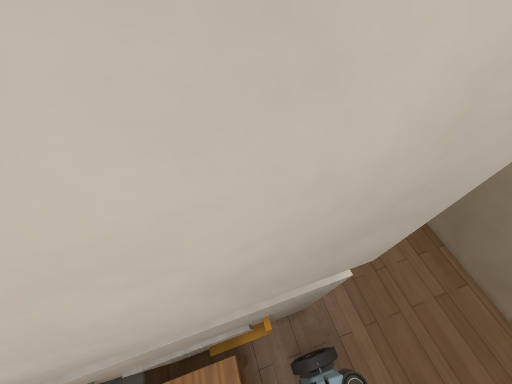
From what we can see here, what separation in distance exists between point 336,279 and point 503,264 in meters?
1.934

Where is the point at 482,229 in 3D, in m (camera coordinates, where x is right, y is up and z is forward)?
(1.908, -0.316, 1.829)

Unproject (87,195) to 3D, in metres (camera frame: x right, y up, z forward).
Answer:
(-0.083, -0.002, 0.107)

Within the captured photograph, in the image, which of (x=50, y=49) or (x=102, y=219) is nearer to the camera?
(x=50, y=49)

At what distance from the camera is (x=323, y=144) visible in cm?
13.3

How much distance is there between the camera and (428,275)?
2.068 m

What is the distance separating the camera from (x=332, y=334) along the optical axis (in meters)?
1.859

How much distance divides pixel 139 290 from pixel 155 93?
0.232 m

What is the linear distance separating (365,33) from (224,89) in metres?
0.059

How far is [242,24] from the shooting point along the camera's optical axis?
0.070m

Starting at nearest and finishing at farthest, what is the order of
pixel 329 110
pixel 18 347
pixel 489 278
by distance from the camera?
pixel 329 110
pixel 18 347
pixel 489 278

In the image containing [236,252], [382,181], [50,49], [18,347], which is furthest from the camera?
[18,347]

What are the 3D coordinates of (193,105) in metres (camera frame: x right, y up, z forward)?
(-0.025, 0.035, 0.087)

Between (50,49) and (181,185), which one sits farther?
(181,185)

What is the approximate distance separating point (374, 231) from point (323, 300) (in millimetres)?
1935

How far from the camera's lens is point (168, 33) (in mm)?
66

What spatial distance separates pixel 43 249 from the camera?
0.425 ft

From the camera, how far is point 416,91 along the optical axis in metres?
0.121

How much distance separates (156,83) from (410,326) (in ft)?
8.321

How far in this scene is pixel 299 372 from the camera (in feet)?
4.933

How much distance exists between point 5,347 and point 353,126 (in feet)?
1.399

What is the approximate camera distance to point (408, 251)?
7.219 ft

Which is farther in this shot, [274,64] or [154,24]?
[274,64]
